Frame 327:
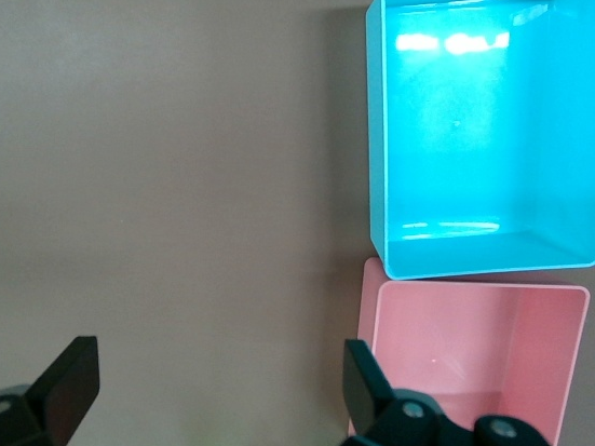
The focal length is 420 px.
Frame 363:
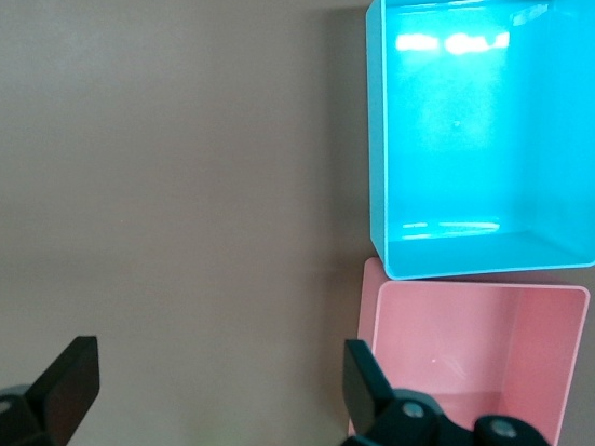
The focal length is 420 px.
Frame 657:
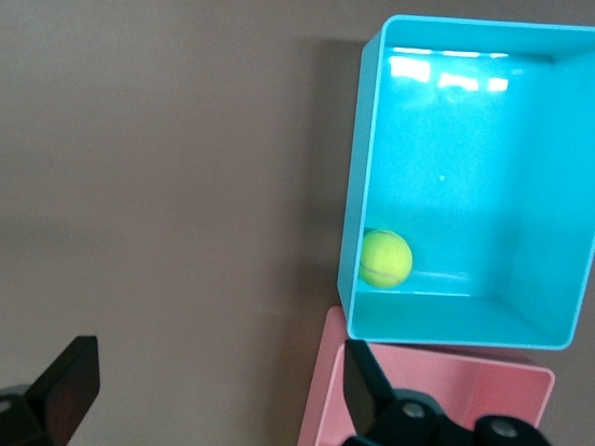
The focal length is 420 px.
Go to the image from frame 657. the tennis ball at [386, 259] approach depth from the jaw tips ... 11 inches.
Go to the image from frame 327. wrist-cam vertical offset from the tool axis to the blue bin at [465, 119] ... Up 4 inches.
